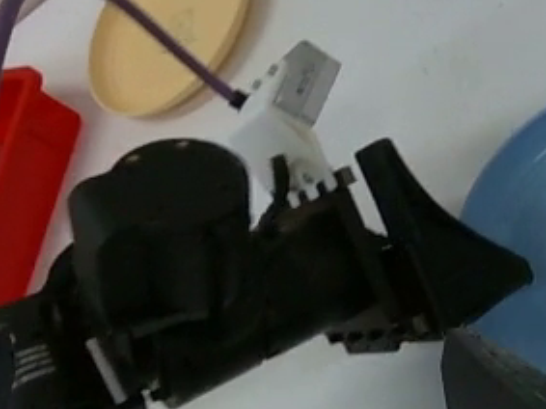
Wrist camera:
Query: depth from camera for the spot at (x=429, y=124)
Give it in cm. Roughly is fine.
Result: 51 centimeters
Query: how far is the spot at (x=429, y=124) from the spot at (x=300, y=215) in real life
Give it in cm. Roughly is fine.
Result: 18 centimeters
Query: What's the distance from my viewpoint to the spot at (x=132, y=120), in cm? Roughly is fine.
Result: 71 centimeters
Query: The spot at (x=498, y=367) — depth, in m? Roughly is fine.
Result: 0.12 meters
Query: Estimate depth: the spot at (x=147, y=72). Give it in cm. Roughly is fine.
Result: 72 centimeters
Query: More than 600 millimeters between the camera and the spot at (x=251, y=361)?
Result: no
